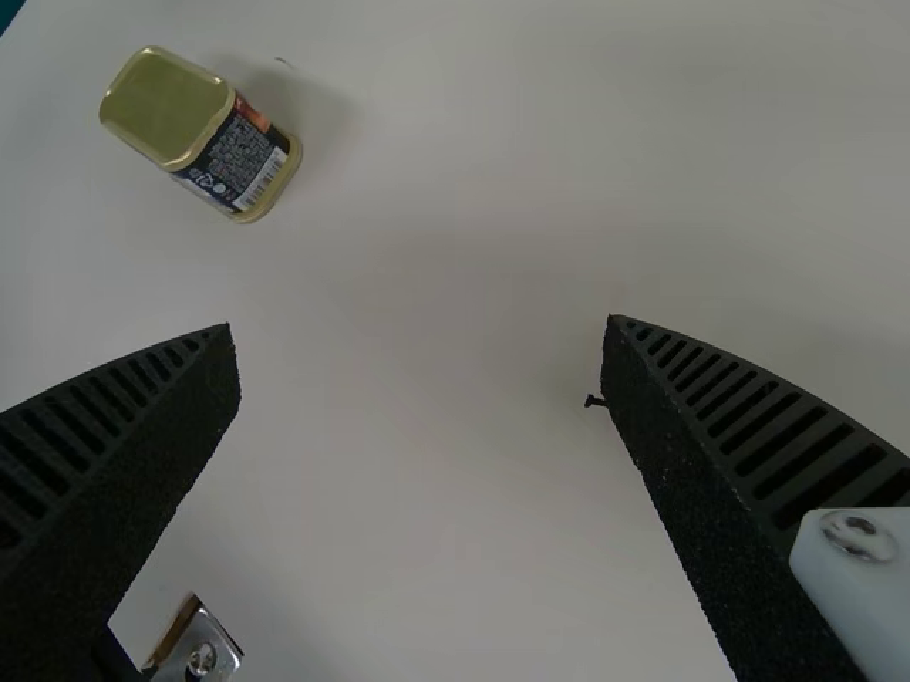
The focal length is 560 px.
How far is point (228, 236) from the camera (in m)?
0.298
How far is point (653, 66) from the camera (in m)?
0.227
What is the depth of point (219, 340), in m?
0.114
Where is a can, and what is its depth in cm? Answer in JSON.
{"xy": [172, 110], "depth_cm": 26.6}
